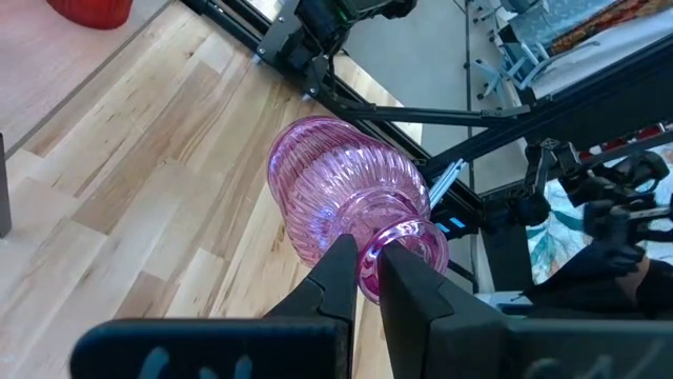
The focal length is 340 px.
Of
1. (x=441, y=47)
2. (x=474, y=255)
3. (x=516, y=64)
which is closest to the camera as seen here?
(x=474, y=255)

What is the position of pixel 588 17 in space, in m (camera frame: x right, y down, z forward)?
(3.452, -2.415, 4.655)

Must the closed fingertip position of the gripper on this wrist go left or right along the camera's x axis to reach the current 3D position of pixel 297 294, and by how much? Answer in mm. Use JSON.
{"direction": "left", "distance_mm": 18}

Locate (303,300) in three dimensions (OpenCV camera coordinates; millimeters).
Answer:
(-7, 21, 65)

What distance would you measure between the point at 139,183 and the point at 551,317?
4.101 ft

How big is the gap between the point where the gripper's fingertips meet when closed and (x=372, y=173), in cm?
3.2

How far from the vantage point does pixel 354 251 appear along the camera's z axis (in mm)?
93

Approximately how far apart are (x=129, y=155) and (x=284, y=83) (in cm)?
29.7

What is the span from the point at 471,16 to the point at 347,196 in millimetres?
5228

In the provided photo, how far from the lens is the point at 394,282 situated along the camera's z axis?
7.8 centimetres

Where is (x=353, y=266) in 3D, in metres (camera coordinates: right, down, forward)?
(0.004, 0.018, 0.083)

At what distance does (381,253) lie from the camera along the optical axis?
0.305ft

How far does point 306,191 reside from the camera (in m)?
0.128

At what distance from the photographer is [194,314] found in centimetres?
38.0

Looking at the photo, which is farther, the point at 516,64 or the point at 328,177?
the point at 516,64

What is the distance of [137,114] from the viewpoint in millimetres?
420

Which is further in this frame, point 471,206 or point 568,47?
point 568,47

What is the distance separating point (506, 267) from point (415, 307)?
2.643 m

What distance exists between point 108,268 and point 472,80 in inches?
154.15

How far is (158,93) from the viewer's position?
44.8 cm

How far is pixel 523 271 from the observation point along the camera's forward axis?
2.269 metres

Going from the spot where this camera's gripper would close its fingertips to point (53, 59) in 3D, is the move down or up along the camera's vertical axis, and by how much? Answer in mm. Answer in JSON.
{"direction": "up", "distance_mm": 116}

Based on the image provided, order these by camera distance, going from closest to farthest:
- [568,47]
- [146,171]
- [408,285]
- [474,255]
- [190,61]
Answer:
[408,285]
[146,171]
[190,61]
[474,255]
[568,47]

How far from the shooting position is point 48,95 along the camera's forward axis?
0.237m

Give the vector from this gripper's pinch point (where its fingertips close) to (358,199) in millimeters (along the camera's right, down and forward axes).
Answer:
(-3, -17, 10)

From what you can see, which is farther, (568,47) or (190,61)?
(568,47)

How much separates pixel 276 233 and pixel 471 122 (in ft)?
1.323
